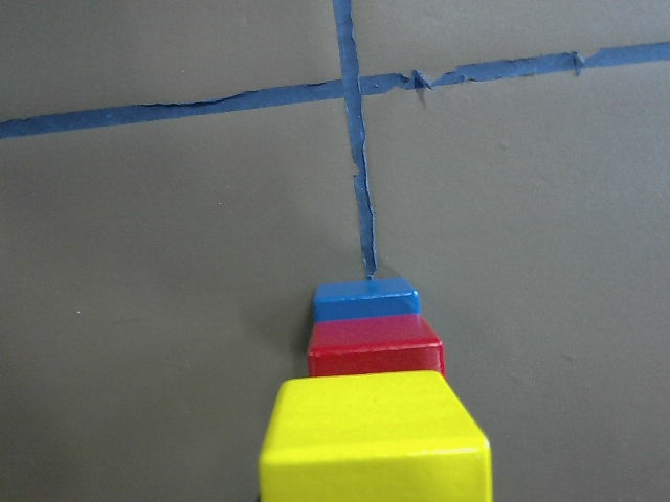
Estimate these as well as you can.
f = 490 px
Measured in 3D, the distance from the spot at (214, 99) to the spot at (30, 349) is 17.6 cm.
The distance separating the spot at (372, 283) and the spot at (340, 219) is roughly 4.2 cm.
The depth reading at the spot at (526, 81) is 26.8 cm.
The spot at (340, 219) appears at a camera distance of 27.3 cm.
